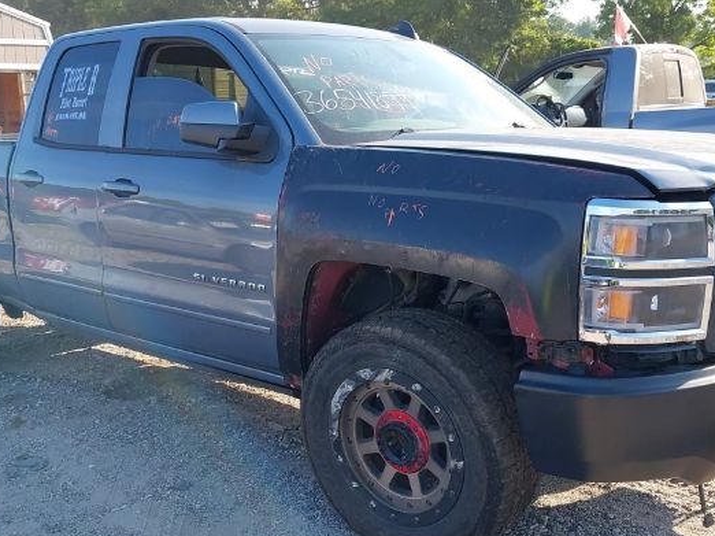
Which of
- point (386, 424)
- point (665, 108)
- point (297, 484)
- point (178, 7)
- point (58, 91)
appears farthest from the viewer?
point (178, 7)

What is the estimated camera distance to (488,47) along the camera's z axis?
34790 mm

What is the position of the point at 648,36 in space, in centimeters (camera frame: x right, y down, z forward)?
(1179, -934, 3659)

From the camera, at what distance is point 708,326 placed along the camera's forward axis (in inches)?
104

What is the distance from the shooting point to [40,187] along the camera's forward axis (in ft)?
14.7

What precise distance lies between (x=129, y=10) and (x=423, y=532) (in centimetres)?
4336

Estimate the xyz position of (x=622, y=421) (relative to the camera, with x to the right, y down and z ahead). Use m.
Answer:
(0.78, 0.45, 2.59)

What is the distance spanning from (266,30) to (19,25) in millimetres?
21626

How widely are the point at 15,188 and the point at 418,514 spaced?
9.39 feet

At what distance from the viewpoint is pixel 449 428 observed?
115 inches

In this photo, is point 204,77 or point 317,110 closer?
point 317,110

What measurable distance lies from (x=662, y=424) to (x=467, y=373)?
62cm

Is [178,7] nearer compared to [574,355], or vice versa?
[574,355]

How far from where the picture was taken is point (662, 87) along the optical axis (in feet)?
28.2

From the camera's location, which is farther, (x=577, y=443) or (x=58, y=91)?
(x=58, y=91)

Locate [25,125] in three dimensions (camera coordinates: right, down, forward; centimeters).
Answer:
(-179, -76, 476)

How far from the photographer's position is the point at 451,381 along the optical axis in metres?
2.89

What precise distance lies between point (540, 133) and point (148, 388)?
283 cm

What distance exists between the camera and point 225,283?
3.66 m

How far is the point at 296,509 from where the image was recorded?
3606mm

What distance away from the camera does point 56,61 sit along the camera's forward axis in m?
4.69

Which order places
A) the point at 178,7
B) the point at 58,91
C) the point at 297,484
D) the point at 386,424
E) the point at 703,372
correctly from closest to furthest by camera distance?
the point at 703,372 < the point at 386,424 < the point at 297,484 < the point at 58,91 < the point at 178,7

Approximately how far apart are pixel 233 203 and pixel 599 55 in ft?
18.6
